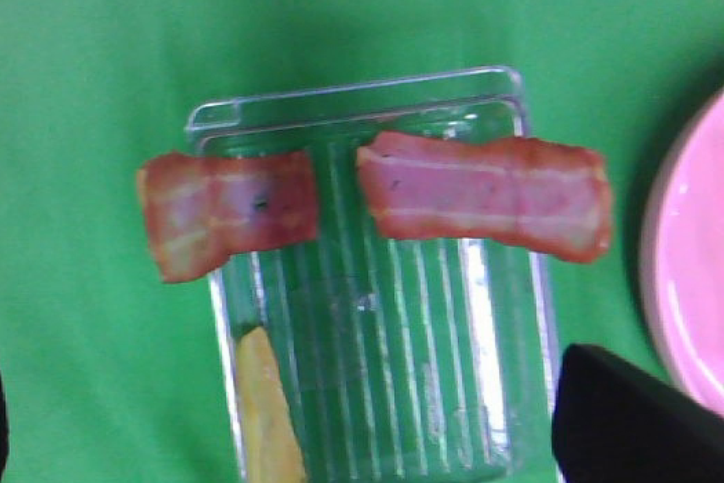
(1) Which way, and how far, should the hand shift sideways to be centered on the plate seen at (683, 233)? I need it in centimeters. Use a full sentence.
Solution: Taken left-right from the claw, the plate seen at (683, 233) is located 19.1 centimeters to the right.
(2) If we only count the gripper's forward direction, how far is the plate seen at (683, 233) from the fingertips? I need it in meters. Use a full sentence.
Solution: Depth-wise, along the approach, the plate seen at (683, 233) lies in front of the fingers by 0.192 meters.
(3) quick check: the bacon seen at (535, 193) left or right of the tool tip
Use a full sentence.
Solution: Horizontally, the bacon seen at (535, 193) is offset from the gripper to the right.
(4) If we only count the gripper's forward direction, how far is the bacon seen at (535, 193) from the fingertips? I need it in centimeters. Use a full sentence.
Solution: The gripper's remaining advance to be level with the bacon seen at (535, 193) is 13.7 centimeters.
